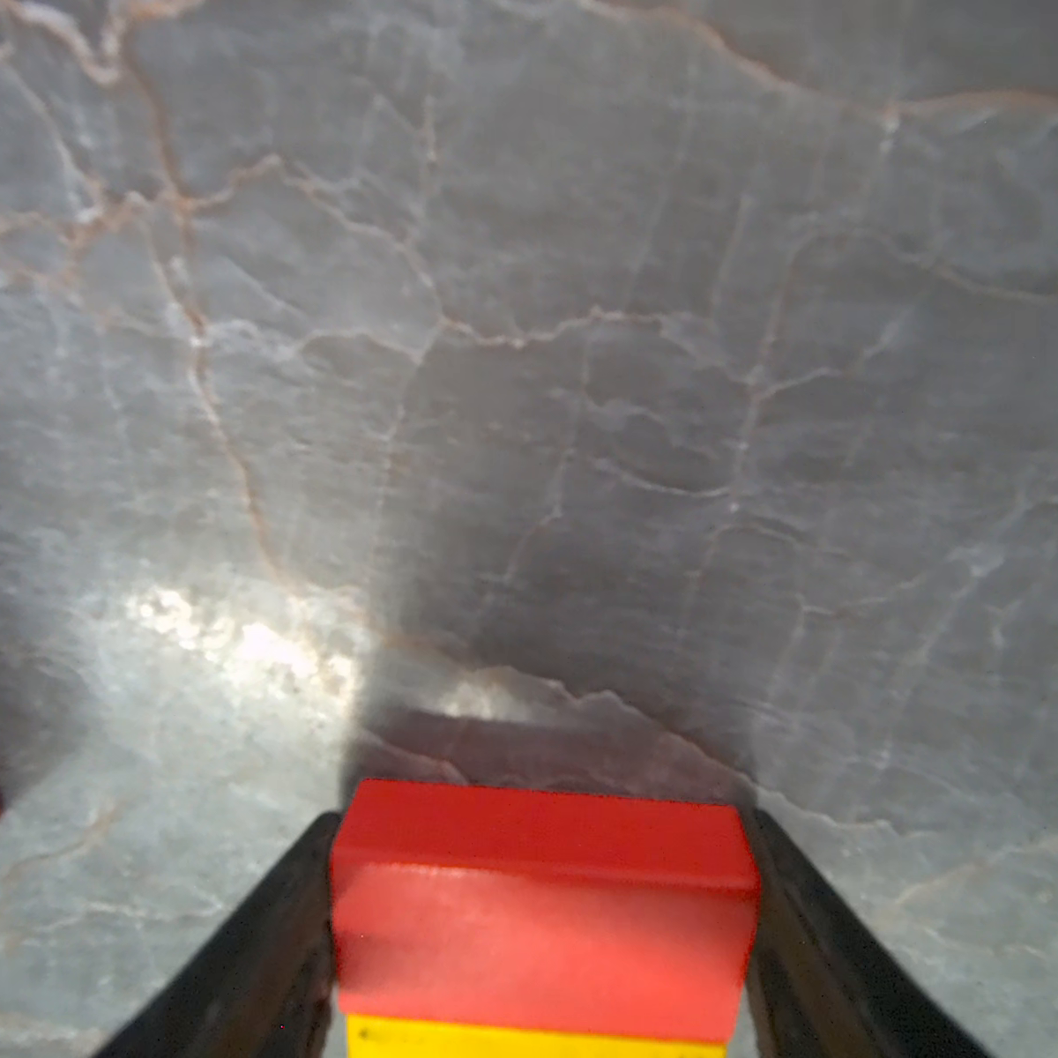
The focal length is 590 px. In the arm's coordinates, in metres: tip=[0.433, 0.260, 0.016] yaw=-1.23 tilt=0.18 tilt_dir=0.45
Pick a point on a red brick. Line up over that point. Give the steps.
Red brick: pixel (541, 935)
Spot straight below the gripper: (535, 857)
Gap right in the image ≈ 0.002 m
Gap up in the image ≈ 0.002 m
Image right, in the arm's axes = (cos(yaw), sin(yaw)) = (cos(-1.23), sin(-1.23)) = (0.334, -0.942)
Image up, in the arm's axes = (-sin(yaw), cos(yaw)) = (0.942, 0.334)
Move = gap right × image right + gap up × image up = 0.002 × (0.334, -0.942) + 0.002 × (0.942, 0.334) = (0.003, -0.001) m
Goal = tip + move = (0.433, 0.260) + (0.003, -0.001) = (0.436, 0.259) m
Distance to move = √(0.003² + (-0.001)²) = 0.003 m
Lined up already (within 0.02 m)? 0.003 < 0.02, so yes
